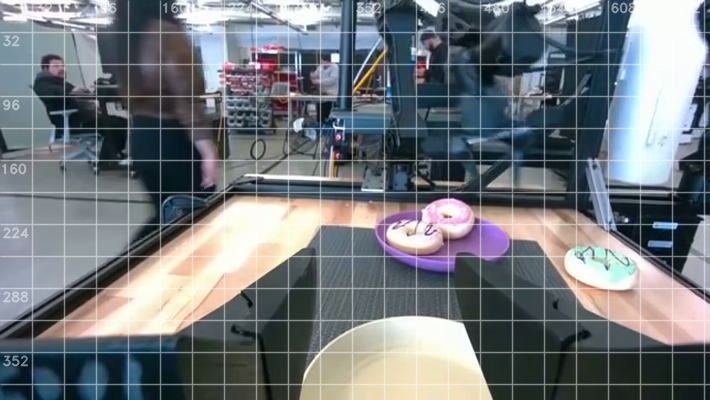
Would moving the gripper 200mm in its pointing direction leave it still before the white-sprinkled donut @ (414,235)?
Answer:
Yes
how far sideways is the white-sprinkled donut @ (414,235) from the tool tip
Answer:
Right: 69mm
